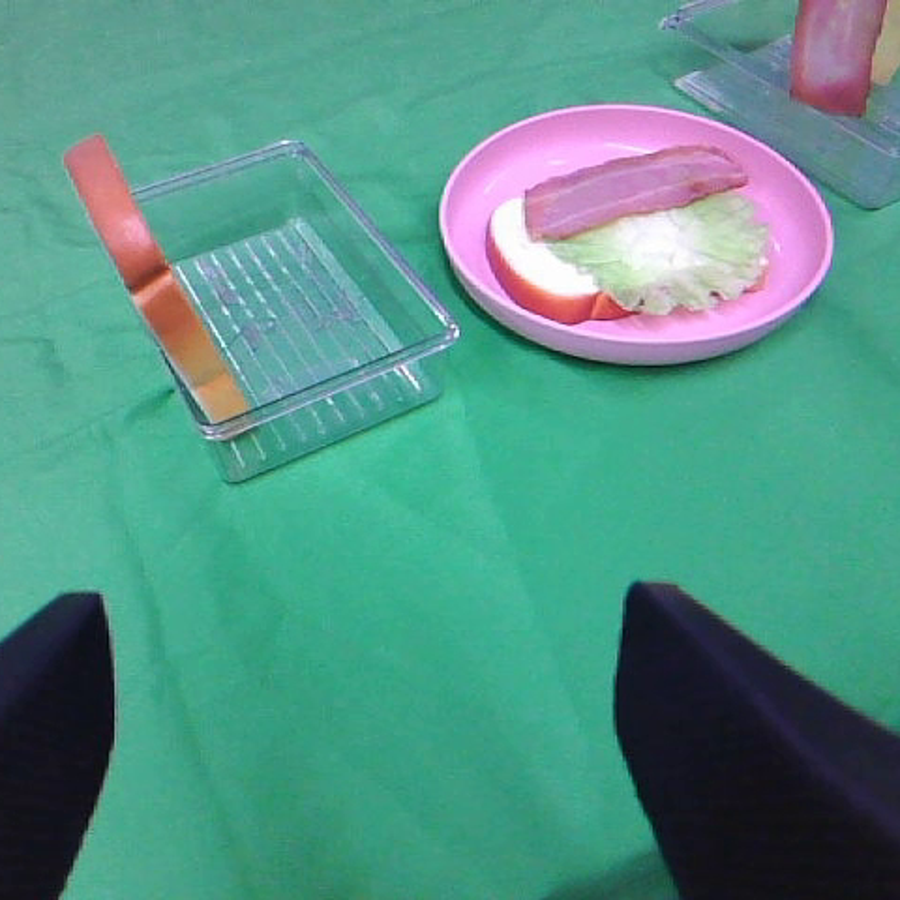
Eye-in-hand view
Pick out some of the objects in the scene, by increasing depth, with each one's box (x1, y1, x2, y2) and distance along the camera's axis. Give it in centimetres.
- lettuce leaf: [546, 191, 769, 315], 49.5 cm
- bread slice: [486, 195, 634, 324], 50.2 cm
- clear plastic basket: [133, 141, 459, 482], 50.8 cm
- bacon slice: [525, 144, 748, 240], 52.0 cm
- bacon slice: [789, 0, 887, 116], 53.4 cm
- pink plate: [439, 105, 832, 364], 57.7 cm

